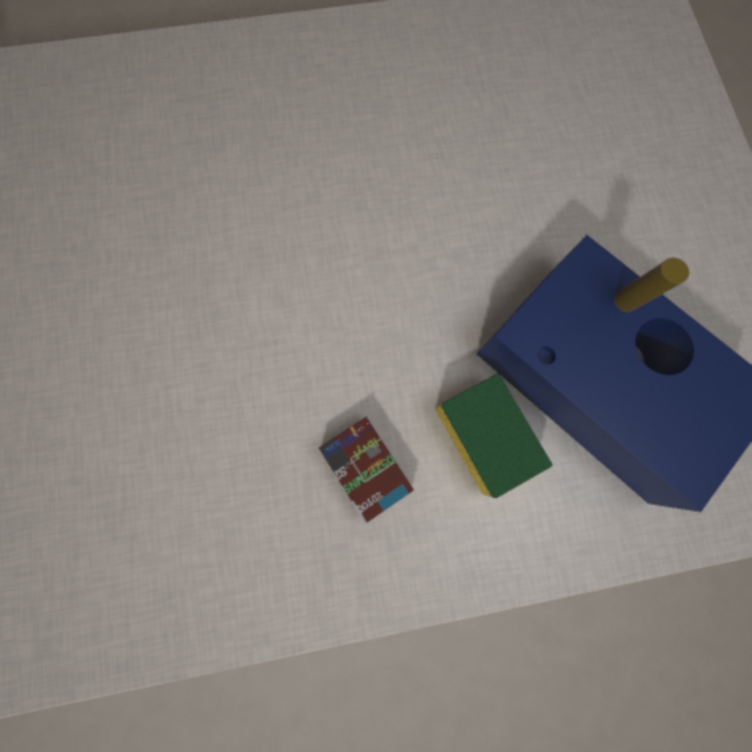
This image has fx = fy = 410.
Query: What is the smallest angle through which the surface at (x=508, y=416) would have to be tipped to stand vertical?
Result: 90 degrees.
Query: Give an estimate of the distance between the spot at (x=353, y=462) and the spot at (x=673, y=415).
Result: 27.1 centimetres.
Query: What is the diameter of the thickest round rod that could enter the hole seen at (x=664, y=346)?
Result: 5.1 centimetres.
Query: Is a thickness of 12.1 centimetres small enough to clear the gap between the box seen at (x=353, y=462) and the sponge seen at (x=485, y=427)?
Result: No.
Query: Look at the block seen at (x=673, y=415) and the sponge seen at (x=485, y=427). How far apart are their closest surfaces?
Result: 1.4 centimetres.
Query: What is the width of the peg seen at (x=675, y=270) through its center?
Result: 2.1 centimetres.
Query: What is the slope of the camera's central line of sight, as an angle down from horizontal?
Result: 78 degrees.
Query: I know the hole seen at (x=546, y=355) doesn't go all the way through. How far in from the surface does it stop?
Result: 0.8 centimetres.
